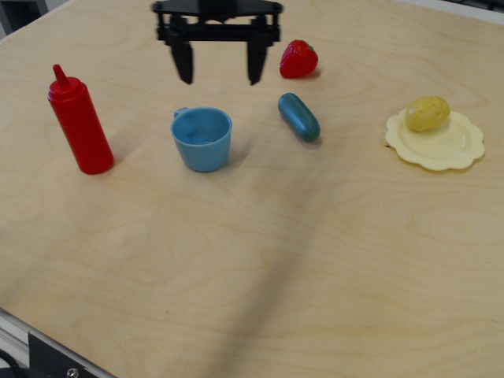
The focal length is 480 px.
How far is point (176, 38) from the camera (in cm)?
38.1
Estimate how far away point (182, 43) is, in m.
0.384
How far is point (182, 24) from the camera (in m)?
0.391
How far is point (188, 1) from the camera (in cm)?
38.0
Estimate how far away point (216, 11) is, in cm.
36.7
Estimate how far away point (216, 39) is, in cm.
39.3
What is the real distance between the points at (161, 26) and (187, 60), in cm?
3.3
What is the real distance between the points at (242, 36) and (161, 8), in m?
0.067
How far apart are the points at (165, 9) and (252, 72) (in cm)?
8.7
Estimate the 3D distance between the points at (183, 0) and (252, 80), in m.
0.086
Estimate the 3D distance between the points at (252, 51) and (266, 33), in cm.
1.9
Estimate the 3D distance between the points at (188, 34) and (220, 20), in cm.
3.3
